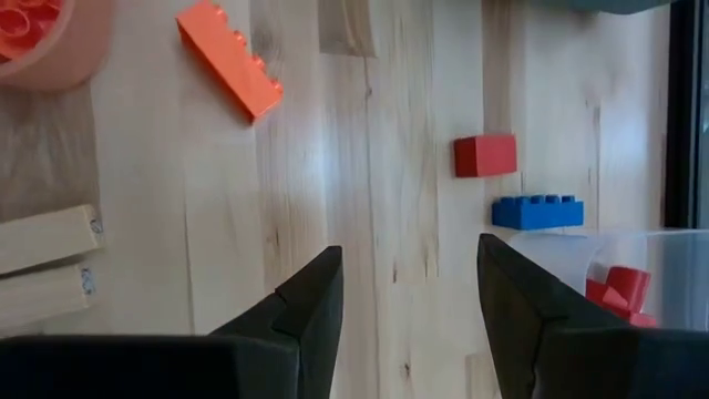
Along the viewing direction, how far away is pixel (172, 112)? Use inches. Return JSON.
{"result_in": 8.3}
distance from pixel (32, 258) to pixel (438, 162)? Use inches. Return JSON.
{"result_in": 9.9}
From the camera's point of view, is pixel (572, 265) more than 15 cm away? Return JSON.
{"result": true}
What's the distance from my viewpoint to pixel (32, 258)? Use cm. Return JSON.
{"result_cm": 18.1}
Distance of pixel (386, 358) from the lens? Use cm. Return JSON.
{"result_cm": 26.8}
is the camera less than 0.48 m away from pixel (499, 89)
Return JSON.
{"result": true}
